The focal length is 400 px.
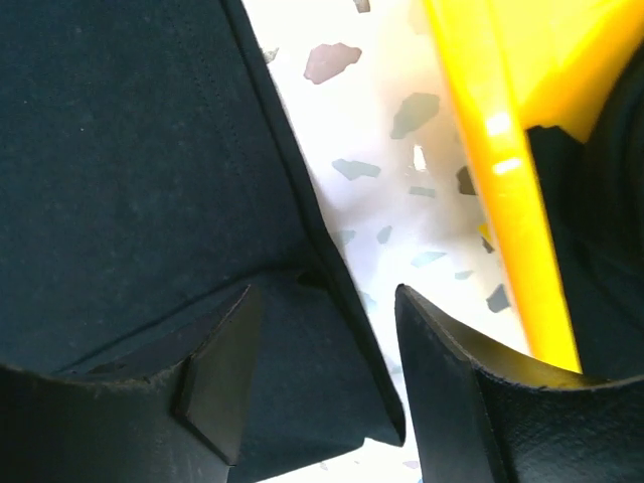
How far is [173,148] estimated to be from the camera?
152 mm

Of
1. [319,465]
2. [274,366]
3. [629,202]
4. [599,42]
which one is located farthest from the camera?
[319,465]

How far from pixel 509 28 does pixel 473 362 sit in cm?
11.2

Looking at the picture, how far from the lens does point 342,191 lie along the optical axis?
0.159 m

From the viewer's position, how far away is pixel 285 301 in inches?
7.12

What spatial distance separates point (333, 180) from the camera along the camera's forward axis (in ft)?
0.516

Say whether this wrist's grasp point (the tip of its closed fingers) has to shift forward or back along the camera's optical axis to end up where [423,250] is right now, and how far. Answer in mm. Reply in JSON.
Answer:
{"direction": "forward", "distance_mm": 20}

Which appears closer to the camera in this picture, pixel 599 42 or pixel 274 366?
pixel 599 42

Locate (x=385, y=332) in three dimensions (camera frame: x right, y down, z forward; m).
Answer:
(0.027, 0.040, 0.189)

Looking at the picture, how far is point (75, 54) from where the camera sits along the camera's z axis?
139 millimetres

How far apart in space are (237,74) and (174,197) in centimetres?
5.5

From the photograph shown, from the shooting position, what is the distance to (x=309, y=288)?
177 millimetres

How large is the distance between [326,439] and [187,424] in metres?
0.161

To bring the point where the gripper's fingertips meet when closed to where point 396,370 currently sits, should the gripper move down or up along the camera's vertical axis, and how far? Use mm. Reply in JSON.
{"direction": "down", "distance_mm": 44}

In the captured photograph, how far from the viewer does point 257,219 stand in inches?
6.46

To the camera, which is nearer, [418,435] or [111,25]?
[418,435]

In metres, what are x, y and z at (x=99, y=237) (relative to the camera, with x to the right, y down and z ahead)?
(-0.100, -0.004, 0.170)

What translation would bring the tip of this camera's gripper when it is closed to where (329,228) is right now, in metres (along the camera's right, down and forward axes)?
(0.001, -0.026, 0.017)

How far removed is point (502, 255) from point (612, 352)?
0.354 feet

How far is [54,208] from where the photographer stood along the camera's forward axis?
0.540ft

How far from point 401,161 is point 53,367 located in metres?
0.202

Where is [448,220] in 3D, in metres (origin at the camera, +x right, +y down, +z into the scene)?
(0.049, -0.011, 0.163)

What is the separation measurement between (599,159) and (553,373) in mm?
82

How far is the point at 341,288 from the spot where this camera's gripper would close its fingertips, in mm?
29

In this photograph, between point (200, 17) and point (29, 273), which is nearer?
point (200, 17)

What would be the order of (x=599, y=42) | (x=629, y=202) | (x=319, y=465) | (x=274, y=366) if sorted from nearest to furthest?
1. (x=629, y=202)
2. (x=599, y=42)
3. (x=274, y=366)
4. (x=319, y=465)

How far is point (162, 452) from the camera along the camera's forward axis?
0.218ft
